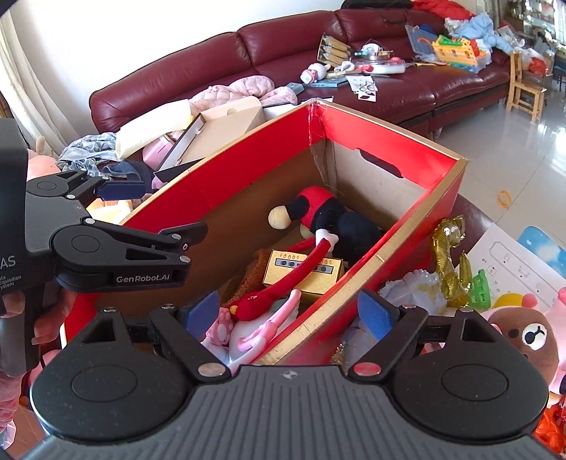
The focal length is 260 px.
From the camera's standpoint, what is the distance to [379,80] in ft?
3.703

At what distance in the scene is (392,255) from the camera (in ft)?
0.644

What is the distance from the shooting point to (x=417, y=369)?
0.173 feet

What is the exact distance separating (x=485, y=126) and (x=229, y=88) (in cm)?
177.6

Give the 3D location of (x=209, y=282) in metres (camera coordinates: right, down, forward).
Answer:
(-0.140, 0.091, 0.437)

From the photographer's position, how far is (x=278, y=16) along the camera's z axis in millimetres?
1260

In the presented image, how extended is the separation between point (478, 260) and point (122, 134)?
105.6 centimetres

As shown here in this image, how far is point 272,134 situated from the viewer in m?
0.362

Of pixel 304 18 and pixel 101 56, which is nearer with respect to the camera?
pixel 101 56

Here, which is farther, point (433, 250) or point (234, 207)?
point (234, 207)

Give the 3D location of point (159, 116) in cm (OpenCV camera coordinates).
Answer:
(-43.9, -38.1, 74.5)

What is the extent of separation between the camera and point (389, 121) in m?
1.057

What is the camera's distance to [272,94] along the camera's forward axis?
1.069 metres

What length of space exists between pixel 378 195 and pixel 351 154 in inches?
3.12

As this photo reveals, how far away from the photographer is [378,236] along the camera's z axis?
38.6 cm

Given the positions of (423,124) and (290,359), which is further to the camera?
(423,124)

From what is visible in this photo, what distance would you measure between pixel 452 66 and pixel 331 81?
1002mm

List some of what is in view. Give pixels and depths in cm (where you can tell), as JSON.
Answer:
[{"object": "long red soft toy", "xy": [283, 286], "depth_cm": 32.4}, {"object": "brown bear", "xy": [524, 336]}]
